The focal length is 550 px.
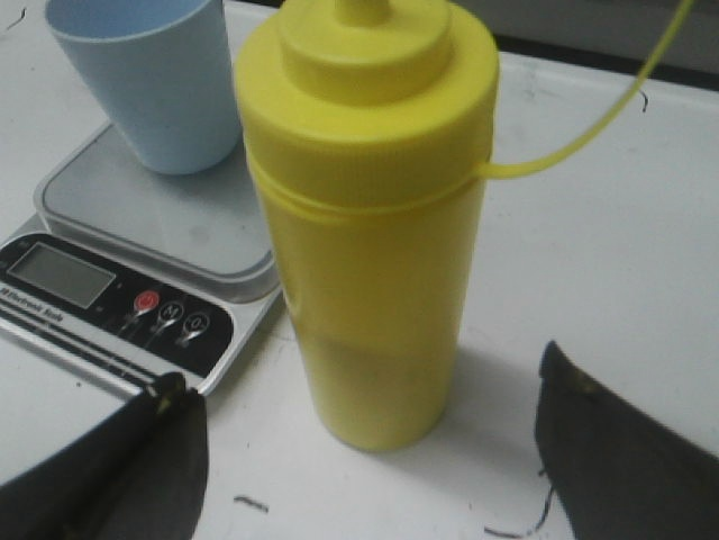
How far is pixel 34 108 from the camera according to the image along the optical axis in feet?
1.324

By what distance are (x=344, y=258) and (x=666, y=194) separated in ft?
0.850

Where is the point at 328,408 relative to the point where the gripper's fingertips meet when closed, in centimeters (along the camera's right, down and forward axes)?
(-1.4, 2.9, 10.5)

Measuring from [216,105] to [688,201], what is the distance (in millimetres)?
263

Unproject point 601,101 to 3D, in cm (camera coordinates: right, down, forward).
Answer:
(16.5, -10.4, 37.4)

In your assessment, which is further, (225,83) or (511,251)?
(511,251)

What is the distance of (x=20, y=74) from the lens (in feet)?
1.418

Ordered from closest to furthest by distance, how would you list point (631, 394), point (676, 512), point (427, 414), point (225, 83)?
point (676, 512), point (427, 414), point (631, 394), point (225, 83)

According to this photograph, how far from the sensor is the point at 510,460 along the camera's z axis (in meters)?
0.230

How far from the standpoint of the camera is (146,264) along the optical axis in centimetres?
27.2

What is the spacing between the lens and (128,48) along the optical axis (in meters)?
0.222

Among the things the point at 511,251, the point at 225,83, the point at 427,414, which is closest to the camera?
the point at 427,414

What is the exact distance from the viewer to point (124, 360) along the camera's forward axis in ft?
0.807

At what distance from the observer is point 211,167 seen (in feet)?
0.967

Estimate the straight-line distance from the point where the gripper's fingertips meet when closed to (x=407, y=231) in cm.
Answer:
4.2

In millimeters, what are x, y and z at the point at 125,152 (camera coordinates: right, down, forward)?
(-128, -58, 309)

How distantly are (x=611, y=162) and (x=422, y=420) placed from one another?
0.211 meters

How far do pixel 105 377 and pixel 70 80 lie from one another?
0.280 meters

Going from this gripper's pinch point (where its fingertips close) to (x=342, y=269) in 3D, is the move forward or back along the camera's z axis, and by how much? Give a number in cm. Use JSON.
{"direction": "forward", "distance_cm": 2.5}

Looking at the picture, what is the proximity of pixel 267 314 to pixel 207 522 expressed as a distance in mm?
97

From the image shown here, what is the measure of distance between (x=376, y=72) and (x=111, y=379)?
194 millimetres

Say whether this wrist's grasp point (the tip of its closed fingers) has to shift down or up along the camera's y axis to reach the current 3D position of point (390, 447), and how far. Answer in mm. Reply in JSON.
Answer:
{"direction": "down", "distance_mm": 47}

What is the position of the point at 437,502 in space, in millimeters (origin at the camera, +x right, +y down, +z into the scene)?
(32, 97, 221)

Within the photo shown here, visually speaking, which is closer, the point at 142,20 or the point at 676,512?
the point at 676,512

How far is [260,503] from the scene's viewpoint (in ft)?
0.734

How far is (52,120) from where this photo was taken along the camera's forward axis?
1.289ft

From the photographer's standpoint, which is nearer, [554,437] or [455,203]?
[554,437]
